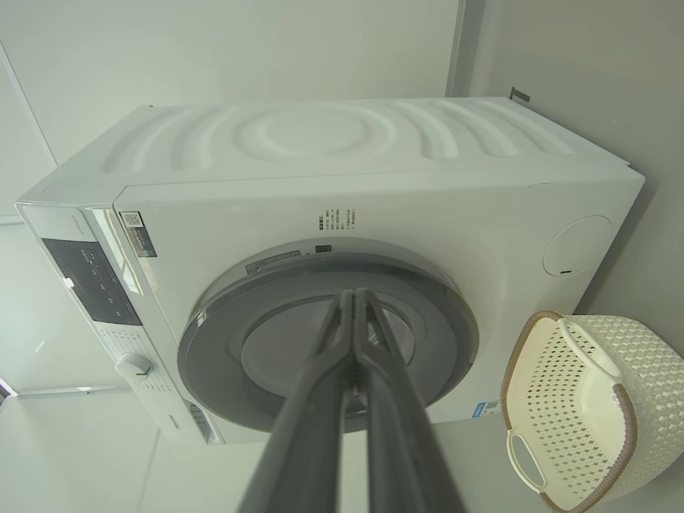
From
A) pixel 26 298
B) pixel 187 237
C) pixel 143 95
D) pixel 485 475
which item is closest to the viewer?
pixel 187 237

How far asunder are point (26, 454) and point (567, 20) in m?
2.104

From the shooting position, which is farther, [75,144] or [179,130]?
[75,144]

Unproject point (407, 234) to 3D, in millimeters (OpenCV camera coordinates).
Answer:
(83, -28, 443)

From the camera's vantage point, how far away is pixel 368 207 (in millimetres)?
415

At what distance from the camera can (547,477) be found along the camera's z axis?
0.535 metres

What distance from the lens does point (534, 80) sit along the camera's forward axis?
685mm

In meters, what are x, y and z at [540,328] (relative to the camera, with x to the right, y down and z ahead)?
(0.305, 0.111, 0.529)

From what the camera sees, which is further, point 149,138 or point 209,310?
point 149,138

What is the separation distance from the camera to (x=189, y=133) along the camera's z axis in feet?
1.769

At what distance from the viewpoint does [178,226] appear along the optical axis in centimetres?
41.4

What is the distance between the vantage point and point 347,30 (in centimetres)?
82.9

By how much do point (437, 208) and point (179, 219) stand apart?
300mm

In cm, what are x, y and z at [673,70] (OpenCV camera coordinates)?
(41.5, -23.4, 40.8)

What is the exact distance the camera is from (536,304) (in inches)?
21.73

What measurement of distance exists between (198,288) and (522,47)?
78.6 cm

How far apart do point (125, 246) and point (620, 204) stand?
0.634m

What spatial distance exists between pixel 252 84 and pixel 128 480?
1.392m

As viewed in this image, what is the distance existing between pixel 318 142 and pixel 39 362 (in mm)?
1582

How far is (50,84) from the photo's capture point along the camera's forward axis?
857mm

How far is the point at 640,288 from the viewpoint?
1.571 ft

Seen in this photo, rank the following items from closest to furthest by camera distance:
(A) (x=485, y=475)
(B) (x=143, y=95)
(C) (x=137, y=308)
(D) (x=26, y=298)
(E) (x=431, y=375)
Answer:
(C) (x=137, y=308)
(E) (x=431, y=375)
(B) (x=143, y=95)
(A) (x=485, y=475)
(D) (x=26, y=298)

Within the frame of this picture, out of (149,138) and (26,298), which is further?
(26,298)
